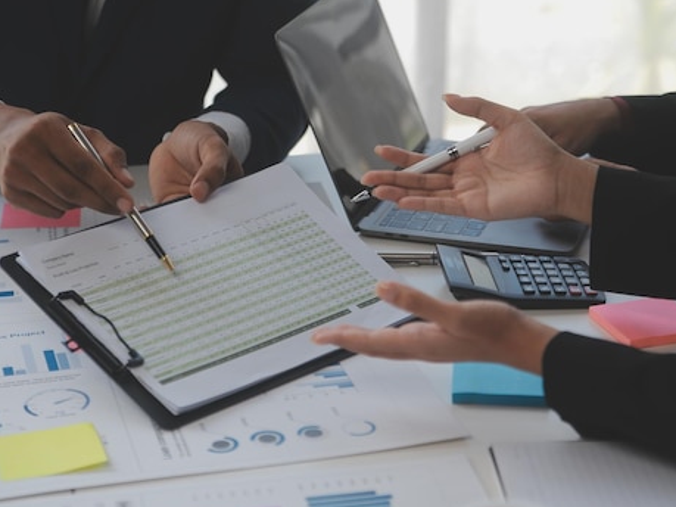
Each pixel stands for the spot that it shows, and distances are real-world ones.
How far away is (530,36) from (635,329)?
2.05 metres

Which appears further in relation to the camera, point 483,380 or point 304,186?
point 304,186

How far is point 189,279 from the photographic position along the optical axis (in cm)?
122

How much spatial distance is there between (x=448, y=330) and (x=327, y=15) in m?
0.72

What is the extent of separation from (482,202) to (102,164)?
469 mm

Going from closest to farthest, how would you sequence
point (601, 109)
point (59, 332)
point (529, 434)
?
point (529, 434) < point (59, 332) < point (601, 109)

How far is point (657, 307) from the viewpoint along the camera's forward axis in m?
1.26

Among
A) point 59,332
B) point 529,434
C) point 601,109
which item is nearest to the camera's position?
point 529,434

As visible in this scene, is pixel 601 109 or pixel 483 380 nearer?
pixel 483 380

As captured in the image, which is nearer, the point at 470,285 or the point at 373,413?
the point at 373,413

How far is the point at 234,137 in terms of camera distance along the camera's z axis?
1635 millimetres

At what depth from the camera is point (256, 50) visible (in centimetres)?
180

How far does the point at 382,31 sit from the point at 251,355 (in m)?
0.75

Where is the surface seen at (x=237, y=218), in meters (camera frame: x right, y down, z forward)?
(-0.12, -0.04, 1.32)

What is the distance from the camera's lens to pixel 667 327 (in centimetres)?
120

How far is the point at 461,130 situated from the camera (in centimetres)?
326

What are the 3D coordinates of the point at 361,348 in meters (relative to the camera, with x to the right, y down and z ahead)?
(0.02, 0.09, 1.02)

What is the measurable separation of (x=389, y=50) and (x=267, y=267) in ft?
1.94

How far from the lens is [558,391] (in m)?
0.97

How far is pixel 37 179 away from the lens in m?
1.35

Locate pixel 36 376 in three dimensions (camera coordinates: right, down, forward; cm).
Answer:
(-30, 12, 111)

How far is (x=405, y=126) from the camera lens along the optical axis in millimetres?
1703

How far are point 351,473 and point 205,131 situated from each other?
72 centimetres
